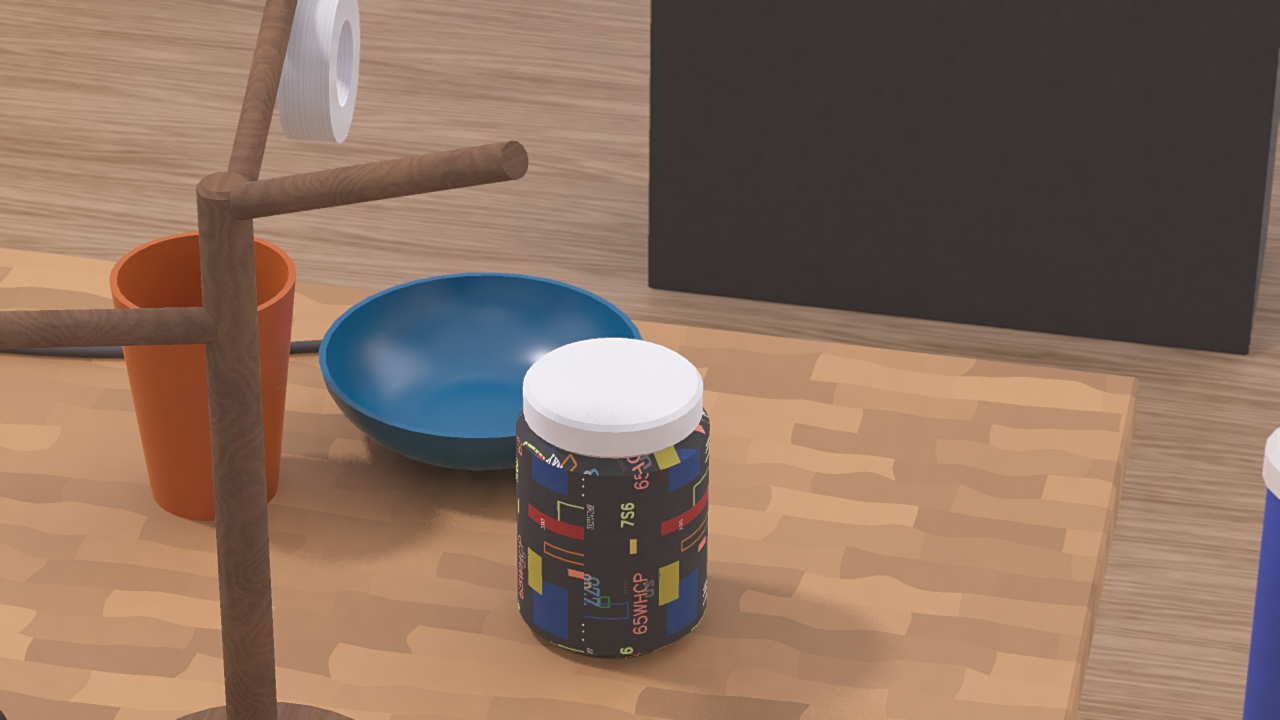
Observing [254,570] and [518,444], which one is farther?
[518,444]

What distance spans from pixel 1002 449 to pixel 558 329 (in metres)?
0.206

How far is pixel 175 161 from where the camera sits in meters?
3.624

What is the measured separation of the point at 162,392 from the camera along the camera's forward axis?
159.2 cm

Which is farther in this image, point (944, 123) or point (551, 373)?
point (944, 123)

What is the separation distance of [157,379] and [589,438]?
0.205 m

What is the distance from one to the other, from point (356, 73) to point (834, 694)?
1.015ft

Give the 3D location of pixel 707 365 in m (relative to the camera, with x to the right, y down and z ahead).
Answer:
(0.030, 0.002, 1.742)

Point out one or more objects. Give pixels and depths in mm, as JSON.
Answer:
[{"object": "bowl", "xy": [455, 360], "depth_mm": 1729}, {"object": "jar", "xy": [612, 498], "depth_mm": 1499}]

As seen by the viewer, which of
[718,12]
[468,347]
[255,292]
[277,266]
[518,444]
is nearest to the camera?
[255,292]

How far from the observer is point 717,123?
3.322 m

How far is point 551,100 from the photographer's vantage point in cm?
373.8

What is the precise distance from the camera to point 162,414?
1600 mm

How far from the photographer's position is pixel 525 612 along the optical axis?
5.094 ft

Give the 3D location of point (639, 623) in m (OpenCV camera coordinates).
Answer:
(0.000, 0.104, 1.531)

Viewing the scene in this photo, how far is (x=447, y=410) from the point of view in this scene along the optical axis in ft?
5.575

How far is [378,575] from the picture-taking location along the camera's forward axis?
159.5 centimetres

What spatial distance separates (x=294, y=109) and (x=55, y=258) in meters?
0.446
